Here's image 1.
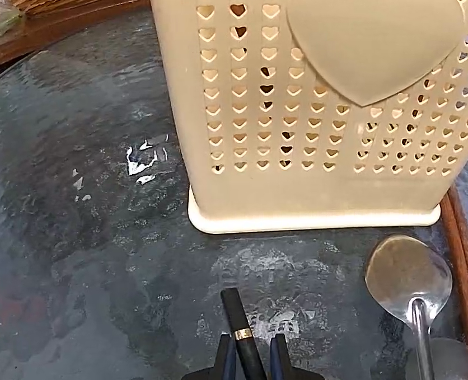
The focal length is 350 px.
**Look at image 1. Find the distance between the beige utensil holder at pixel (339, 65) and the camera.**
~9.9 centimeters.

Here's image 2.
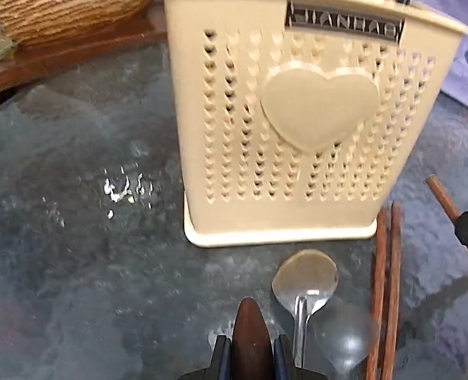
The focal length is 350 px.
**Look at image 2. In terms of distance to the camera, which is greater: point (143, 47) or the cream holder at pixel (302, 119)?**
Point (143, 47).

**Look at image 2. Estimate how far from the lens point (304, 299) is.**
~18.8 centimeters.

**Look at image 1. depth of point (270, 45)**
~9.5 centimeters.

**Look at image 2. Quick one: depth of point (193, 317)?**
~18.1 centimeters.

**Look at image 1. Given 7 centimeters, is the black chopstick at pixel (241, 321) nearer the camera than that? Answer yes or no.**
No.

